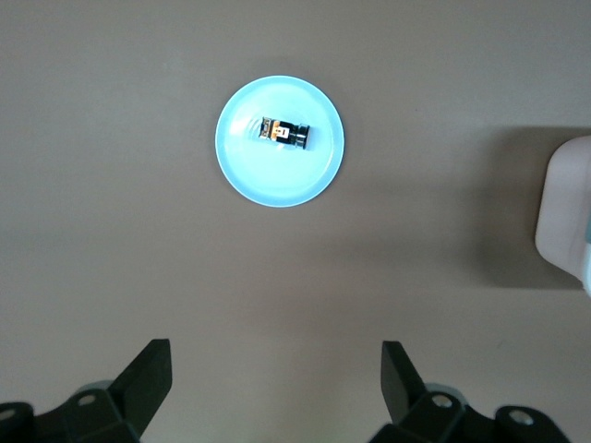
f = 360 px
lateral delta fingertips to the blue plate at <275, 174>
[inches] Positive means right.
Answer: -1.0
Based on the hand-eye camera, up or down to aim at the blue plate at <275, 174>?
Answer: up
Estimate how much forward motion is left before the fingertips come level with the blue plate at <275, 174>. [inches]
Answer: 15.1
